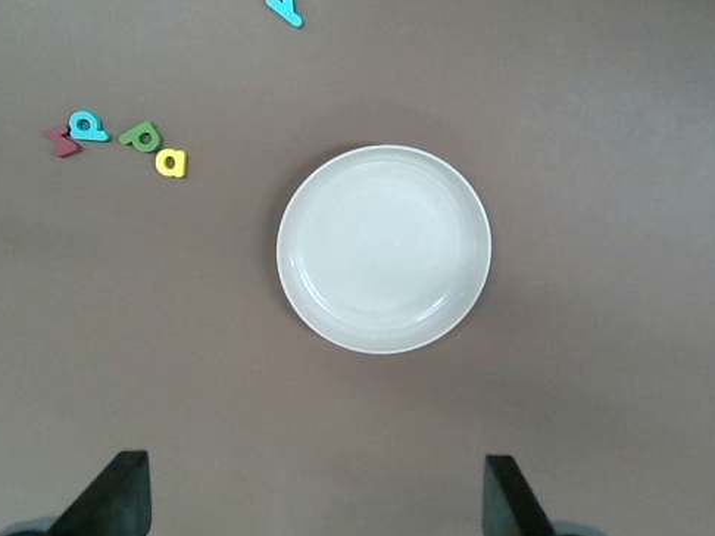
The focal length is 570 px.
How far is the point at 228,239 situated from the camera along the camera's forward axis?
54.0cm

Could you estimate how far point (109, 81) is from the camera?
0.50 metres

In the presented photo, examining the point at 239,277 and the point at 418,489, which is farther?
the point at 418,489

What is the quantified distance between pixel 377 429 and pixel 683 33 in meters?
0.48

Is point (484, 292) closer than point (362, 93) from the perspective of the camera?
No

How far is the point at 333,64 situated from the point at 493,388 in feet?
1.17

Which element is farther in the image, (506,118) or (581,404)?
(581,404)

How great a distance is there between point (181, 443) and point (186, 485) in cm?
5.0

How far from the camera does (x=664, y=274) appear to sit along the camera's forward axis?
570mm

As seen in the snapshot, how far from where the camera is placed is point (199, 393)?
0.58 metres

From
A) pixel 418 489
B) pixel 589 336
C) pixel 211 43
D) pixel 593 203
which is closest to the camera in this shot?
pixel 211 43

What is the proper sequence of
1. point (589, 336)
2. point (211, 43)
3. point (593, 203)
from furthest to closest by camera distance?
point (589, 336) > point (593, 203) > point (211, 43)

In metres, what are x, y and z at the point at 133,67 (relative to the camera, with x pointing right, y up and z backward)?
(-0.197, 0.176, -0.495)

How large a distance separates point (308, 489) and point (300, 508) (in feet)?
0.09

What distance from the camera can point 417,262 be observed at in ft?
1.80

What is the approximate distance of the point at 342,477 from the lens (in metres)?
0.61

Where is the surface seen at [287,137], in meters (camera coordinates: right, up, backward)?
(-0.064, 0.119, -0.518)

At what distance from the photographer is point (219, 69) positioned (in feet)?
1.64

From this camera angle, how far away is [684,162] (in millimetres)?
541

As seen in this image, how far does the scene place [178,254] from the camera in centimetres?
54.2

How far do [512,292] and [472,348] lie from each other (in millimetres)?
70

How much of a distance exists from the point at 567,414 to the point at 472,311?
0.16 meters

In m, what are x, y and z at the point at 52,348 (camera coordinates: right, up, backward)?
(-0.302, -0.079, -0.562)
